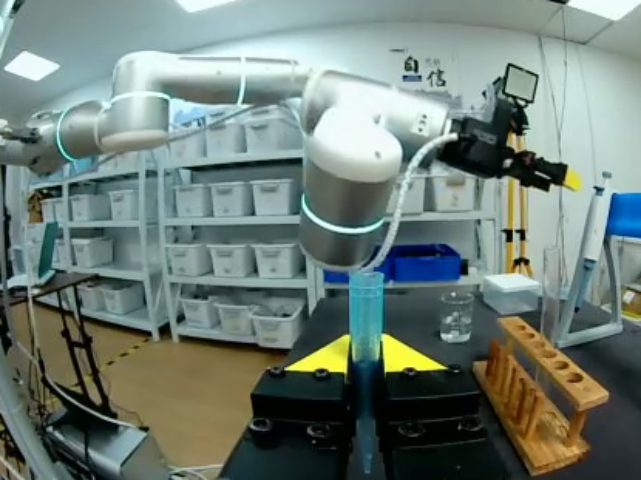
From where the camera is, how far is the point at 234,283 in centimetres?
216.7

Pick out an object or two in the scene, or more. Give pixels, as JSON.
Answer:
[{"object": "beaker", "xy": [454, 315]}]

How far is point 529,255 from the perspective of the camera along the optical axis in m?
2.291

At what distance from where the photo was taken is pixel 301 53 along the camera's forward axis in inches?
97.85

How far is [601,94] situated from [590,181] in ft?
3.050

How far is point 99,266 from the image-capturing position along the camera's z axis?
2568mm

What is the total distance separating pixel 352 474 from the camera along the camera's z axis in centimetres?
25.8

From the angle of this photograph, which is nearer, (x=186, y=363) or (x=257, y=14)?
(x=186, y=363)

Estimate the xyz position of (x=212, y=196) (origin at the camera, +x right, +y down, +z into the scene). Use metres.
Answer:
(-0.794, -0.303, 2.274)

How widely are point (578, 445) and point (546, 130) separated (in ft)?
9.174

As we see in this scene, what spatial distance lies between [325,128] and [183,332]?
2437 millimetres

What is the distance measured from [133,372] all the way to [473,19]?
3767mm

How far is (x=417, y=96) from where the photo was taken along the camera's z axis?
371 millimetres

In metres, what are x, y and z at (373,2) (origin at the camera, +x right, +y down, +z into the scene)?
(0.349, -1.874, 2.053)

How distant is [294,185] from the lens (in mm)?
2169

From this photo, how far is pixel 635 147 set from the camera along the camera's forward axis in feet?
6.490

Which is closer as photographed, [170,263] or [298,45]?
[170,263]

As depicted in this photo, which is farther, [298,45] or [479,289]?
[298,45]
